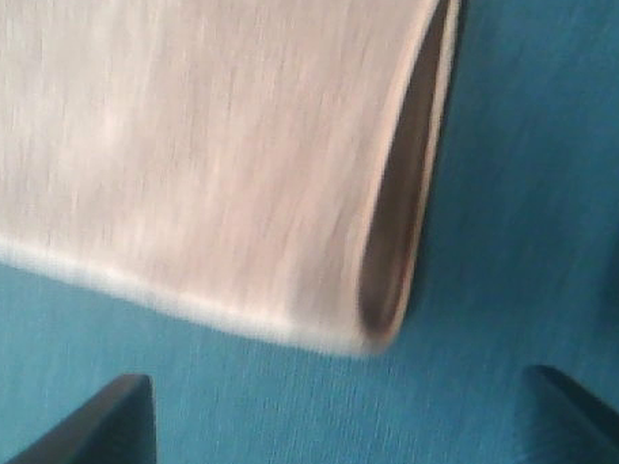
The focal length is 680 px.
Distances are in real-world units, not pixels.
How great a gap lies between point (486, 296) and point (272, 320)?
2.24 inches

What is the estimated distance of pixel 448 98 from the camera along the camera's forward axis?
5.99 inches

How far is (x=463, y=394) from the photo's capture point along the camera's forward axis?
0.528ft

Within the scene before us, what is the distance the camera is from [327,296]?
0.563 ft

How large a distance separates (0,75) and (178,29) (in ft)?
0.206

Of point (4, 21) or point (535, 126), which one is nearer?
point (535, 126)

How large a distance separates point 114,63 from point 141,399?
108 mm

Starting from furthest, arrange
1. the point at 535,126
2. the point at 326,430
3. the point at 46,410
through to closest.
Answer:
the point at 46,410 > the point at 326,430 > the point at 535,126

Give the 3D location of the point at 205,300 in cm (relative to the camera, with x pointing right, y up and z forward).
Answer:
(-2.9, -1.9, 18.7)

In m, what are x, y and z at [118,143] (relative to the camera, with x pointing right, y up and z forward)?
(-0.053, 0.025, 0.191)

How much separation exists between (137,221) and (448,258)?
0.088m

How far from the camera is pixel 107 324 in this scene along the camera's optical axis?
0.203 m

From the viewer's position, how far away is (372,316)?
6.61 inches

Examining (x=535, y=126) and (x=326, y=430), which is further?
(x=326, y=430)

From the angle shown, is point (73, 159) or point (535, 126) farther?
point (73, 159)

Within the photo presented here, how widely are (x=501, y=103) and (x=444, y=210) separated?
0.088ft

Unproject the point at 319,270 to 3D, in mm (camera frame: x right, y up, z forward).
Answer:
(3, -10, 171)

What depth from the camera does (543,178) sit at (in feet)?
0.479

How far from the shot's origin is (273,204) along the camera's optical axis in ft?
0.571

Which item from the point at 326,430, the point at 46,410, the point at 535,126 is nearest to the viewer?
the point at 535,126

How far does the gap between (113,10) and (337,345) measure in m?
0.106

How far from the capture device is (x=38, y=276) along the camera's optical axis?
0.211 metres

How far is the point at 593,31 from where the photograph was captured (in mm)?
137
